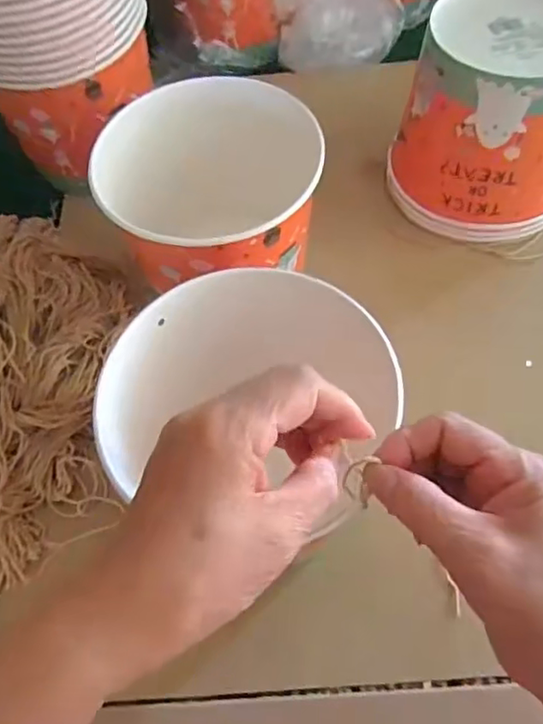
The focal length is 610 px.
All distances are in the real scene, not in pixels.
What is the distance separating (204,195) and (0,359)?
0.631ft

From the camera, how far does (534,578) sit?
0.779ft

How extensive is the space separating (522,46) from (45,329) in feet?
1.37

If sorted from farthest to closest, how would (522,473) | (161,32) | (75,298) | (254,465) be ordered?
(161,32)
(75,298)
(522,473)
(254,465)

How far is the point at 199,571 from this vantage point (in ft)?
0.71

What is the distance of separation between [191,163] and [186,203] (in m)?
0.03

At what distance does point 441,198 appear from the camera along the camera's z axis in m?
0.52

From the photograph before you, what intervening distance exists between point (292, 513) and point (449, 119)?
0.37m

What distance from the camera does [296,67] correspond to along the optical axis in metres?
0.67

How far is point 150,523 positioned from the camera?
222 mm

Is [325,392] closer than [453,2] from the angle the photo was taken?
Yes

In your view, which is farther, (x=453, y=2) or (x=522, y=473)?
(x=453, y=2)

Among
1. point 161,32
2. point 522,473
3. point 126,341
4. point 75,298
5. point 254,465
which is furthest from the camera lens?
point 161,32

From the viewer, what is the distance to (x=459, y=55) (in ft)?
1.41

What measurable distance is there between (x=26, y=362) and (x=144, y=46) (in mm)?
290

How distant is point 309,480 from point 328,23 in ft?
1.89

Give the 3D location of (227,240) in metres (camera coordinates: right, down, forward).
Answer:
(-0.028, -0.077, 0.385)

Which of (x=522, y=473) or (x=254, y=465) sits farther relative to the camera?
(x=522, y=473)

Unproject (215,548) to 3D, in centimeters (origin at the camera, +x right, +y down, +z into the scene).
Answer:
(-2.0, 6.6, 21.8)

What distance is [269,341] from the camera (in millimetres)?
361

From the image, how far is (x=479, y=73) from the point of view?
42.4cm

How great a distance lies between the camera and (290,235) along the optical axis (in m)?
0.42

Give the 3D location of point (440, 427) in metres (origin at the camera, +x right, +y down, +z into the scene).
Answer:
(0.079, 0.030, 0.284)
